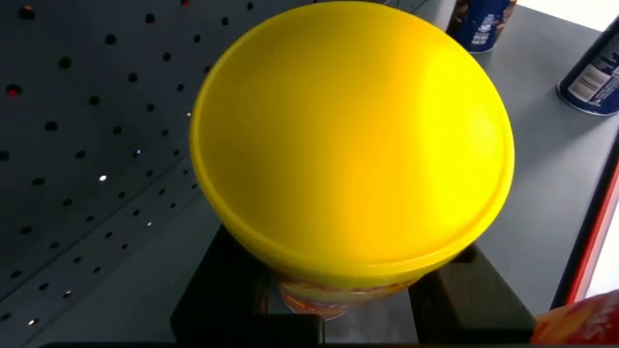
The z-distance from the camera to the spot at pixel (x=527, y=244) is 0.261 m.
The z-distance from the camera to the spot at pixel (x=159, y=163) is 0.244 m.
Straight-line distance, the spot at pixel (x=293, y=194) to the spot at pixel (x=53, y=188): 0.197 m.
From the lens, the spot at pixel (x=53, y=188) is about 0.189 m away.
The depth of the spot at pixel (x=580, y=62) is 0.342 m.
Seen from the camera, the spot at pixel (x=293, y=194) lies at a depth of 0.063 m.
